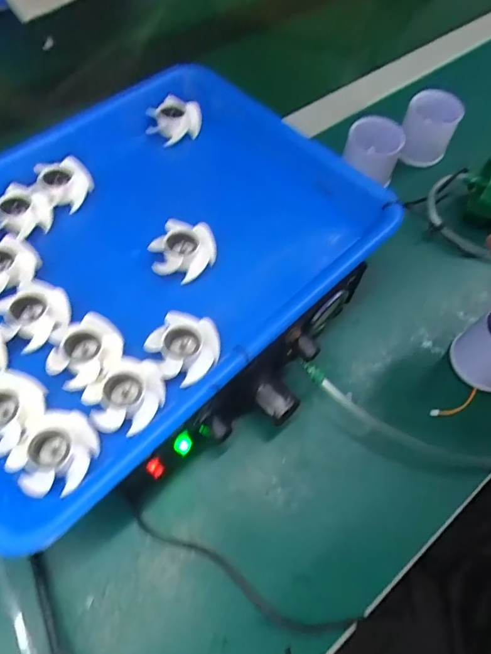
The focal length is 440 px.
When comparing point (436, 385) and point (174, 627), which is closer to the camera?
point (174, 627)

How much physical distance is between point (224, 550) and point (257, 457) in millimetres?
66

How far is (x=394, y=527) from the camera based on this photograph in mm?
313

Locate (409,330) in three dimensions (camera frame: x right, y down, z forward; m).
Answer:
(0.143, 0.003, 0.385)

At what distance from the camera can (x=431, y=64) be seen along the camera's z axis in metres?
0.562

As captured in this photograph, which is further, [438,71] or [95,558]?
[438,71]

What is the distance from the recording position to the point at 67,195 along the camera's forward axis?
336 millimetres

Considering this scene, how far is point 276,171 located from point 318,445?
0.730 ft

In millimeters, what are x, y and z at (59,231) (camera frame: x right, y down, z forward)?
(-143, -73, 338)

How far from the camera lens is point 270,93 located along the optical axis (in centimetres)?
115.3

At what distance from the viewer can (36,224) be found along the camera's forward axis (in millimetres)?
325

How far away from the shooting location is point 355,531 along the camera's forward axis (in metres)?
0.311

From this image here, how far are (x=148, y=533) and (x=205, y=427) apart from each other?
81 millimetres

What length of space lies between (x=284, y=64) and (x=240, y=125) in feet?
2.437

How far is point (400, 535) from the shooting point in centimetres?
31.0

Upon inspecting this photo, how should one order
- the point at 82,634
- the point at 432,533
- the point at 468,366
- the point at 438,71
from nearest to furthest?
the point at 82,634
the point at 432,533
the point at 468,366
the point at 438,71

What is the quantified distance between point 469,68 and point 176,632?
2.564ft

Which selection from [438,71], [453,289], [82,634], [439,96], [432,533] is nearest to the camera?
[82,634]

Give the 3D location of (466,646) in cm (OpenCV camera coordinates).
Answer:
(17.0, 24.5, 33.8)

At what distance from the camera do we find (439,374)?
14.49 inches

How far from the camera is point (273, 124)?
361mm

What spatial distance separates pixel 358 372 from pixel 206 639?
21.3cm
